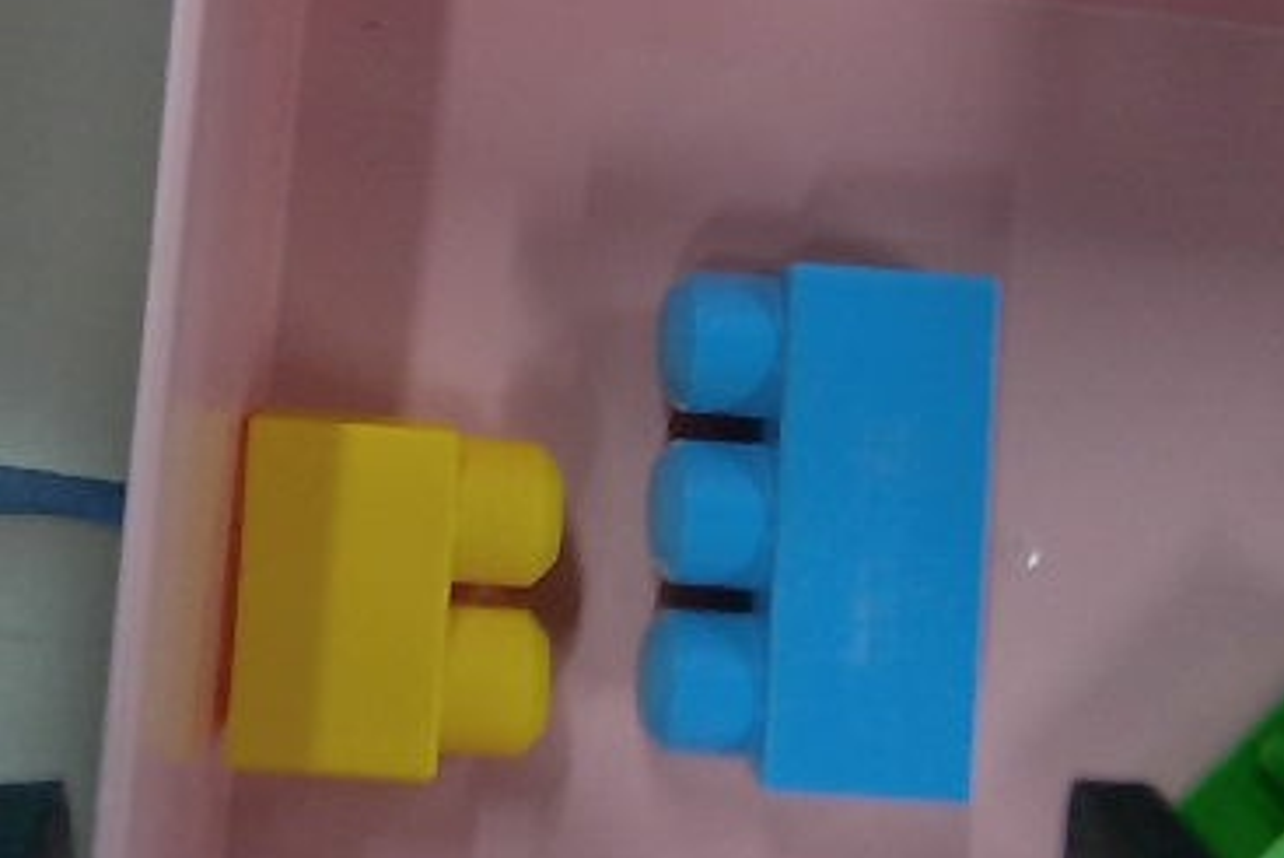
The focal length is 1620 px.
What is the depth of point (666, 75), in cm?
32.6
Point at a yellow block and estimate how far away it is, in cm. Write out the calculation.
Position in the image: (362, 674)
Opposite edges: (383, 775), (408, 426)
Apparent size = √((408 - 383)² + (775 - 426)²) = 350 px
Actual size ≈ 6.2 cm
Distance from the camera = focal length · actual size / apparent size = 1620 · 6.2 / 350 = 28.7 cm
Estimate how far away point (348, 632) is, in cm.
28.7
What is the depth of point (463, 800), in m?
0.319
